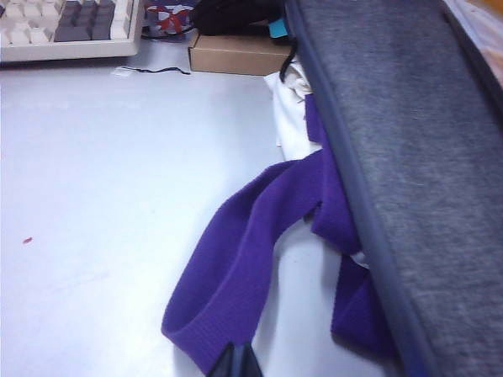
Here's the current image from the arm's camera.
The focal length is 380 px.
**Question:** Closer to the TCP: the purple strap near (245,260) or the grey sleeve near (421,168)?
**Answer:** purple strap

